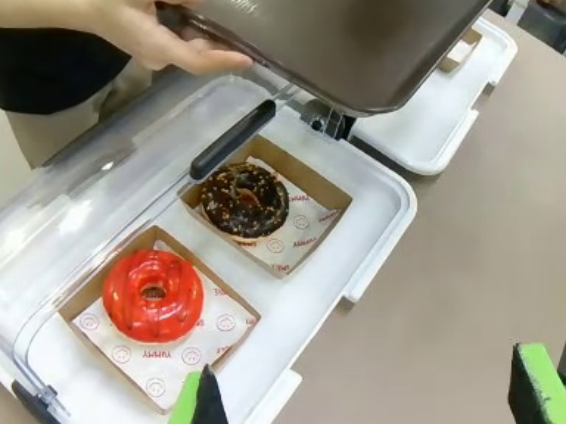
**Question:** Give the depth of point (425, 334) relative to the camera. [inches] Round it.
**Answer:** 24 inches

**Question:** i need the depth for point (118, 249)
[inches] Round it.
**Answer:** 21 inches

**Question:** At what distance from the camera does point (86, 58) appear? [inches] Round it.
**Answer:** 27 inches

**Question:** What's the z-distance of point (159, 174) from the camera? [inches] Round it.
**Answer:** 24 inches

